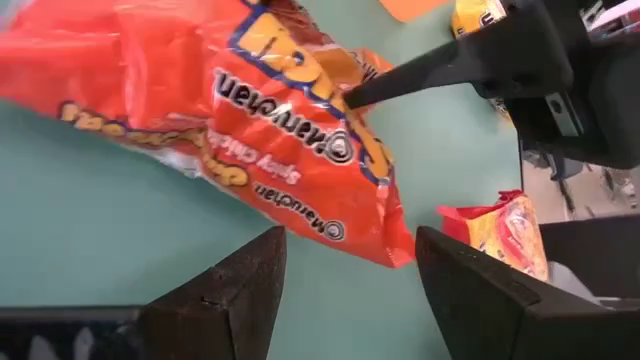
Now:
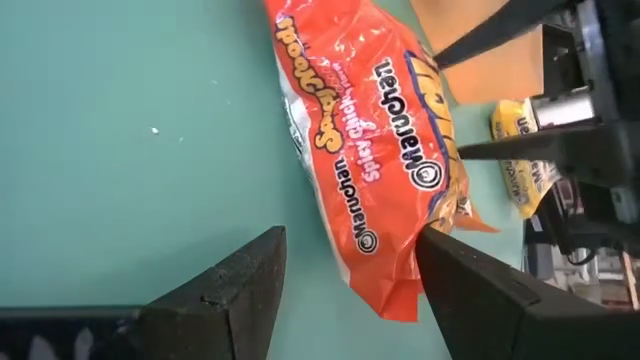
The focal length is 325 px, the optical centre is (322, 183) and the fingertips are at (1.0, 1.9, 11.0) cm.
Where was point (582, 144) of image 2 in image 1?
[499, 46]
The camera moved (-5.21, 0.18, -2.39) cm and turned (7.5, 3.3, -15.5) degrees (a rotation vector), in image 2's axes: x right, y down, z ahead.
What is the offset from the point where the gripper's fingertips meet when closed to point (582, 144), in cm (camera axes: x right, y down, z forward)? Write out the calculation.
Match in image 1: (499, 46)
Lens distortion: small
Corrected for the turn = (499, 46) rotated by (-7.5, -3.3, 15.5) degrees = (492, 142)
Shift in x = 492 − 582 = -90 px
Pixels from centre = 492 − 322 = 170 px
Depth = (focal length × move right − pixels from centre × move ahead) / shift = (325 × (-5.21) − 170 × (-2.39)) / (-90) = (-1693.25 − (-406.3)) / (-90) = -1286.95 / (-90) = 14.3 cm
Right of the camera = (x − centre x) × depth / focal length = (582 − 322) × 14.3 / 325 = 11.4 cm
Down from the camera = (y − centre y) × depth / focal length = (144 − 183) × 14.3 / 325 = -1.7 cm
From the fingertips = (right, down, depth) − fingertips = (11.4, -1.7, 14.3) − (1.0, 1.9, 11.0) = (10.4, -3.6, 3.3) cm
Between the fingers? no
